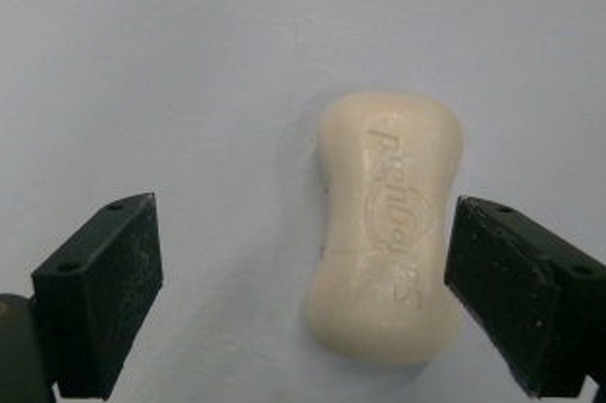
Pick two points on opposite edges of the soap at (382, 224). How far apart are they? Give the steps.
Real size ~ 9.0 cm
Endpoints: (381, 361), (384, 93)
Apparent size = sqrt((384 - 381)**2 + (361 - 93)**2) = 268 px
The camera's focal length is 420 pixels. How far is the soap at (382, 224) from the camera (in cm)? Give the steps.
Distance = focal length * real size / apparent size = 420 * 9.0 / 268 = 14.1 cm
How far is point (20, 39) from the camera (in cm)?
17.8
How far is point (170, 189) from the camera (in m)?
0.168
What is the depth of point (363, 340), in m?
0.132
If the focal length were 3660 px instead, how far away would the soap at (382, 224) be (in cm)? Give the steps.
Distance = focal length * real size / apparent size = 3660 * 9.0 / 268 = 122.9 cm
